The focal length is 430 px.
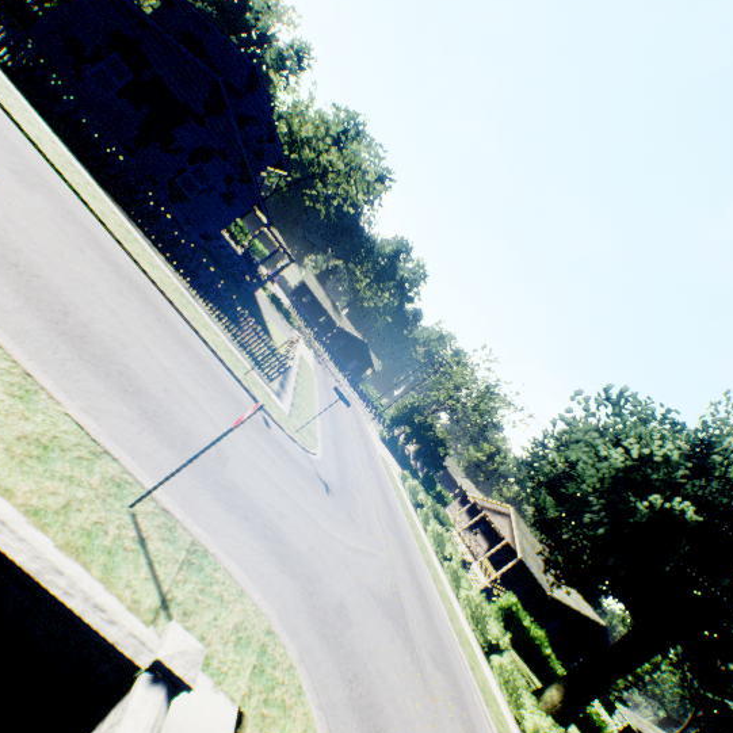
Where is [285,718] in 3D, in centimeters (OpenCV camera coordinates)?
(-111, 479, 561)

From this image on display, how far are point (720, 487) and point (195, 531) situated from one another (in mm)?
20686

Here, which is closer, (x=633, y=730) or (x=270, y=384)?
(x=270, y=384)

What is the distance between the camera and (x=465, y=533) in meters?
48.1

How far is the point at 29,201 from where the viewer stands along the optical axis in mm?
10359

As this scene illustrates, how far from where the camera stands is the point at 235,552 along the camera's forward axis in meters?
7.58

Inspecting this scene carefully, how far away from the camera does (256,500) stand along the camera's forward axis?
9.84m

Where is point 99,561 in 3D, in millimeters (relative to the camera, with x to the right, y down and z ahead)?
(-3049, 2243, 4863)

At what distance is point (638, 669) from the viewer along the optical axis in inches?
2410

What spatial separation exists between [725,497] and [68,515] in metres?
22.0

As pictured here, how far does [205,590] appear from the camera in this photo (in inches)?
238

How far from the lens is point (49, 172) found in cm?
1304

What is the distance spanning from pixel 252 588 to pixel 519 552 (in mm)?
31784

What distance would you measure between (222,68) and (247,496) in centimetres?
3045

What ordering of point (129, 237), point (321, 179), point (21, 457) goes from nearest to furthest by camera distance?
point (21, 457)
point (129, 237)
point (321, 179)

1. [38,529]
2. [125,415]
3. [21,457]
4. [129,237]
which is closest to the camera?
[38,529]

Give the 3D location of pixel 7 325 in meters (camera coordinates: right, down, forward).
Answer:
(-5.35, -0.58, 6.59)

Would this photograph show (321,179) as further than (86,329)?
Yes

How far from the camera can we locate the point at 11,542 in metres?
3.38

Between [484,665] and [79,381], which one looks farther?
[484,665]

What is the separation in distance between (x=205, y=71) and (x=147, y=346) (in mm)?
17039

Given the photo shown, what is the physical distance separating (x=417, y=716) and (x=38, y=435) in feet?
31.5

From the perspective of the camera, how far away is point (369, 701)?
7.96 metres
